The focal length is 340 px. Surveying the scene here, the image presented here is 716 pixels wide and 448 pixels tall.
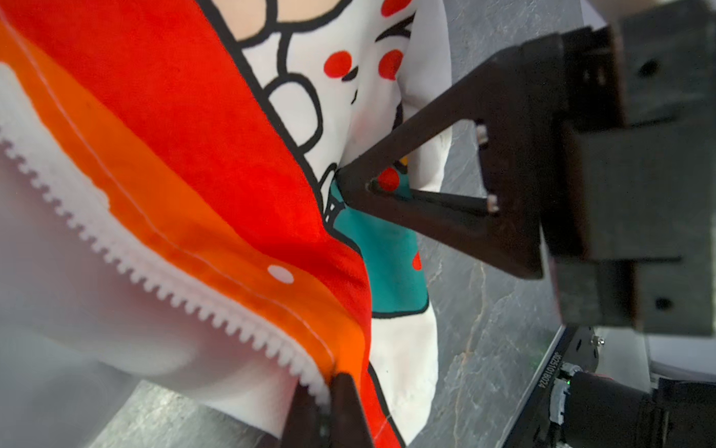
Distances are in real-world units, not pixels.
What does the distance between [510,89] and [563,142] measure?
0.061 feet

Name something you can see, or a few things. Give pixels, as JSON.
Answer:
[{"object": "zipper teeth", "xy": [74, 221]}]

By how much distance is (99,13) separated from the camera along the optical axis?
0.232 feet

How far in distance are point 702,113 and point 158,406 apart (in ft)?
0.545

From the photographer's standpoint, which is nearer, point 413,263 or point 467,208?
point 467,208

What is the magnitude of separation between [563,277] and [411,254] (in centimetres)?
8.6

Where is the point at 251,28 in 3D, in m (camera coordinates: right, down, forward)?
(-0.032, -0.054, 0.096)

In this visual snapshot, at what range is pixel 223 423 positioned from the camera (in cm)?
14.0

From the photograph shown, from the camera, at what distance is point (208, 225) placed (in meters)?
0.096

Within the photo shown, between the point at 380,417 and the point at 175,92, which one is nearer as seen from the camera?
the point at 175,92

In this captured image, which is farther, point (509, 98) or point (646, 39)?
point (509, 98)

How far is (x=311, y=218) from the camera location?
13.6 centimetres

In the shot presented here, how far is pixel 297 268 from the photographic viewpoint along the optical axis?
0.114 metres

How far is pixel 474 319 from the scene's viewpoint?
26.6 cm

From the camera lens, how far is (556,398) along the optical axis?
0.337 m

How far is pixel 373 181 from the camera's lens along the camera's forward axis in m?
0.146

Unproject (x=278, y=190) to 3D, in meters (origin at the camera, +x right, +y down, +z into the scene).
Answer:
(-0.028, -0.011, 0.119)
